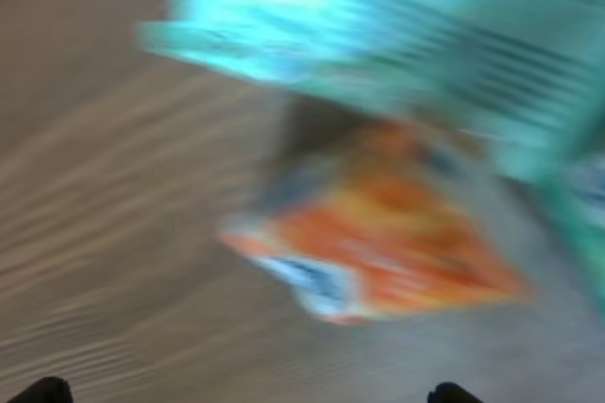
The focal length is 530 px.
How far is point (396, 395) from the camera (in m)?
0.22
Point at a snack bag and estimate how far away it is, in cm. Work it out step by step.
Position in the image: (379, 226)
Edge pixels: (227, 241), (509, 203)
Apparent span = sqrt((509 - 227)^2 + (241 - 203)^2) = 285 px
Physical span: about 10.1 cm
Depth = focal length * physical span / apparent span = 530 * 10.1 / 285 = 18.8 cm
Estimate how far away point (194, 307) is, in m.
0.23
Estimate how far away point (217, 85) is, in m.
0.18
